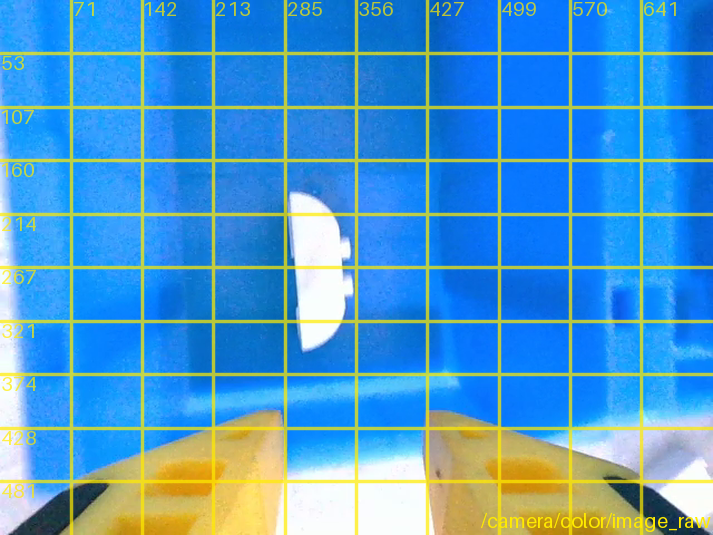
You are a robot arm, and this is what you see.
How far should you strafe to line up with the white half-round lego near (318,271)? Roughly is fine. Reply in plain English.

I'd say 14 millimetres left.

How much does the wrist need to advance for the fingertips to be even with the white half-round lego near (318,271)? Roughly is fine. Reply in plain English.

Close to 92 millimetres.

